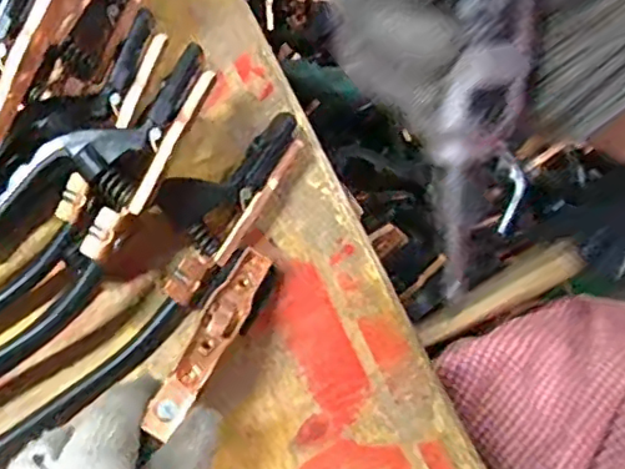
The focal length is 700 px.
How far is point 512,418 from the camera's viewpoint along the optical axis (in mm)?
421

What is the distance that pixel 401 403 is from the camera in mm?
329

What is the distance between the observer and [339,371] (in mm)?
328

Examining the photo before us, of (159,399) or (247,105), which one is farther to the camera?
(247,105)

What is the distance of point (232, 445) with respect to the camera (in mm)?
316

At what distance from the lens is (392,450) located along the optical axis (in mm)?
324

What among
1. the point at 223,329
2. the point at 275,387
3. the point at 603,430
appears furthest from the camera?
the point at 603,430

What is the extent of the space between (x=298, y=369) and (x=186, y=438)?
0.082 metres

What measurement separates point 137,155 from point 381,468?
0.570ft

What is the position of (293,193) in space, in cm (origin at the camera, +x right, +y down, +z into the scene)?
(-1.1, -2.0, 34.0)

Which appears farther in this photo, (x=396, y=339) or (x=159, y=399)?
(x=396, y=339)

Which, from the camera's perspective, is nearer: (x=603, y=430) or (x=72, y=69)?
(x=72, y=69)

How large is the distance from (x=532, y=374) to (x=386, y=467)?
0.475ft

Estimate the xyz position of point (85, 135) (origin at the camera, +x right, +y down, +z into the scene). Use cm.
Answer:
(-9.7, -4.2, 28.5)

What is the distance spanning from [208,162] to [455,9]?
170 millimetres

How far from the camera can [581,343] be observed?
1.430 ft

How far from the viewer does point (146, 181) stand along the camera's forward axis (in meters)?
0.285

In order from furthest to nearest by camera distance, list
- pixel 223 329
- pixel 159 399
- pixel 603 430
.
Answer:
pixel 603 430 → pixel 223 329 → pixel 159 399

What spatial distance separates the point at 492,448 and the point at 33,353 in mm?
253

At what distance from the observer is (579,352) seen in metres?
0.435

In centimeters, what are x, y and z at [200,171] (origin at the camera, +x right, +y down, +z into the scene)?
(-5.6, -3.1, 33.2)

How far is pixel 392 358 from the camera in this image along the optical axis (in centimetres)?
33.2

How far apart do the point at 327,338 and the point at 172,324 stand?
0.072 m
